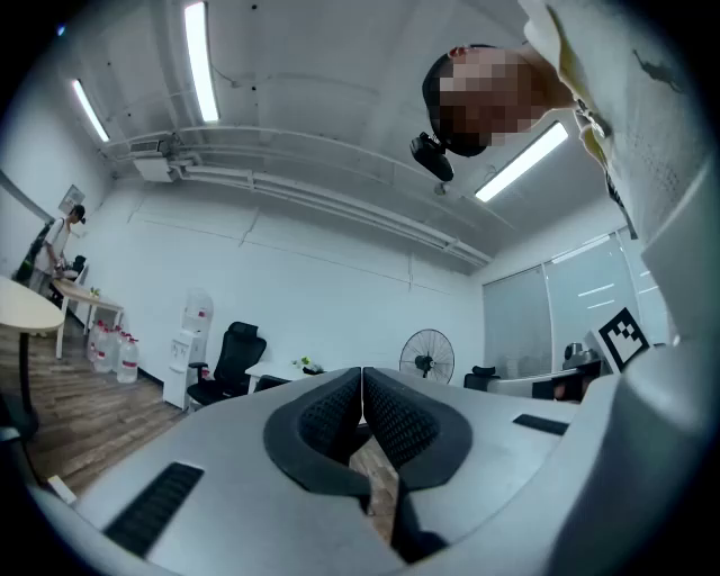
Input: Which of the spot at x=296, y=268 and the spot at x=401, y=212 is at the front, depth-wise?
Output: the spot at x=296, y=268
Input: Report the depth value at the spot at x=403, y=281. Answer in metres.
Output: ~2.76 meters
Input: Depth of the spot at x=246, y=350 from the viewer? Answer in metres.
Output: ~1.70 meters
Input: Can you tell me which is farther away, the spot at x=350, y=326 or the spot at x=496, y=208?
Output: the spot at x=496, y=208
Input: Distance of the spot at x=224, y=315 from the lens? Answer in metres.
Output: ~1.82 meters
